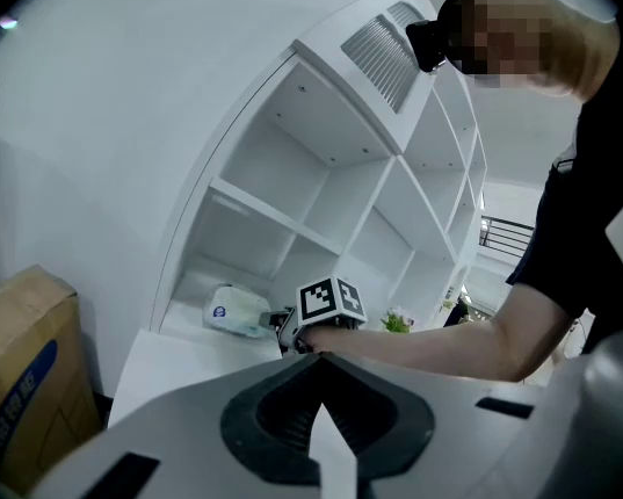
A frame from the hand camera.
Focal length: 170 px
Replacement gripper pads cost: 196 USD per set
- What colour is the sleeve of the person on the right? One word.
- Black
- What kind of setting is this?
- It's an indoor room with a built-in shelving unit against the wall.
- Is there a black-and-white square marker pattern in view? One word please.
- Yes
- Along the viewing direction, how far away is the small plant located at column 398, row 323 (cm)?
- Approx. 67.6 cm
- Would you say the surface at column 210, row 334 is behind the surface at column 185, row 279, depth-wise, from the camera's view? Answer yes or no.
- No
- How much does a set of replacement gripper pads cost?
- A set of replacement gripper pads costs 196 USD.
